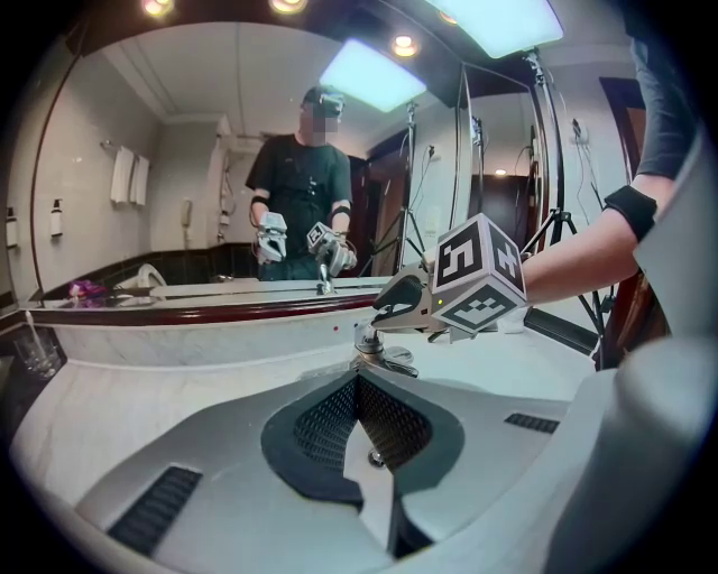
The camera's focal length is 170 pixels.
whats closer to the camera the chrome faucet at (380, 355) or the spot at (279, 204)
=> the chrome faucet at (380, 355)
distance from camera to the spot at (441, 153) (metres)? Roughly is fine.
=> 0.83 m
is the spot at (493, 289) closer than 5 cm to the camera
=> no
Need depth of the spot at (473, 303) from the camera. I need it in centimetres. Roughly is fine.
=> 13 cm
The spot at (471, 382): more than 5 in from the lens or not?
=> yes
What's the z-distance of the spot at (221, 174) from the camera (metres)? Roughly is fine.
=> 1.30 m
